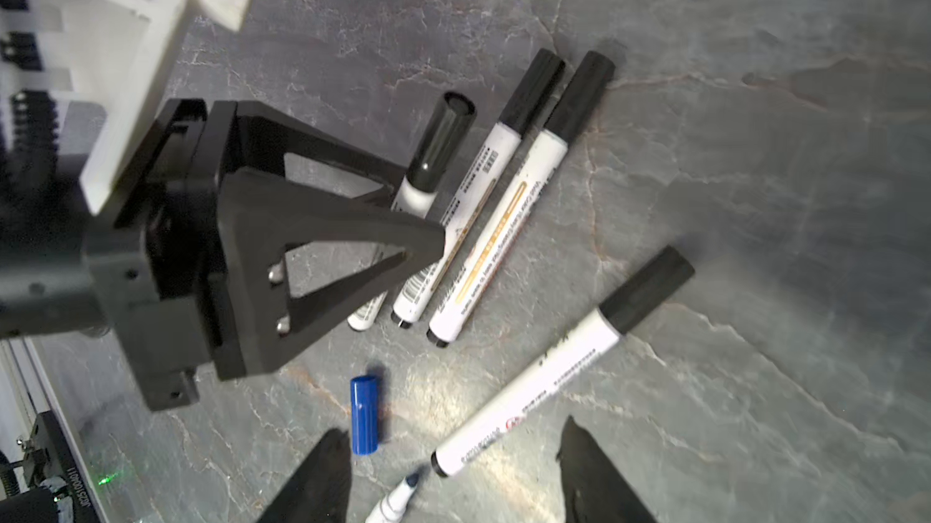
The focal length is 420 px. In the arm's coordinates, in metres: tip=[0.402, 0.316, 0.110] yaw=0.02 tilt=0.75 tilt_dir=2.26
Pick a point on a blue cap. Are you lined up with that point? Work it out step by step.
Blue cap: pixel (362, 384)
Where the gripper would land if lowered straight down: (555, 369)
Offset right in the picture ≈ -0.102 m
Offset up in the picture ≈ -0.019 m
Picture right, in the arm's axes = (cos(yaw), sin(yaw)) = (cos(0.02), sin(0.02)) = (1.000, 0.020)
Picture up, in the arm's axes = (-sin(yaw), cos(yaw)) = (-0.020, 1.000)
Move = offset right × picture right + offset up × picture up = -0.102 × (1.000, 0.020) + (-0.019) × (-0.020, 1.000) = (-0.102, -0.021) m
New position = tip + move = (0.402, 0.316) + (-0.102, -0.021) = (0.300, 0.295) m
Length of the move = √((-0.102)² + (-0.021)²) = 0.104 m
Lined up (within 0.02 m)? 0.104 ≥ 0.02, so no
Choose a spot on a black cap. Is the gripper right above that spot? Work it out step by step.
Black cap: pixel (454, 113)
Where the gripper would land if lowered straight down: (555, 369)
Offset right in the picture ≈ -0.016 m
Offset up in the picture ≈ 0.085 m
Picture right, in the arm's axes = (cos(yaw), sin(yaw)) = (cos(0.02), sin(0.02)) = (1.000, 0.020)
Picture up, in the arm's axes = (-sin(yaw), cos(yaw)) = (-0.020, 1.000)
Move = offset right × picture right + offset up × picture up = -0.016 × (1.000, 0.020) + 0.085 × (-0.020, 1.000) = (-0.018, 0.085) m
New position = tip + move = (0.402, 0.316) + (-0.018, 0.085) = (0.384, 0.401) m
Length of the move = √((-0.018)² + 0.085²) = 0.087 m
Lined up (within 0.02 m)? 0.087 ≥ 0.02, so no
